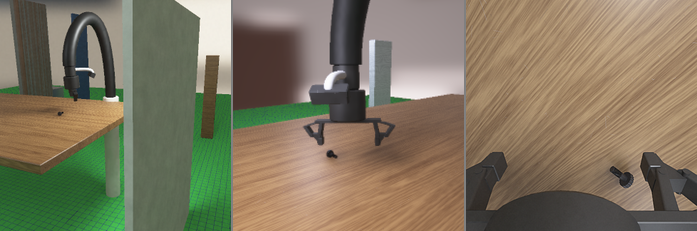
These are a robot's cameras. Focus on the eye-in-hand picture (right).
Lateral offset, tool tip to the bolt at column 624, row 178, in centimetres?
5.6 right
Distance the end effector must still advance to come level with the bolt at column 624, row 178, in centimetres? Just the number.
4.4
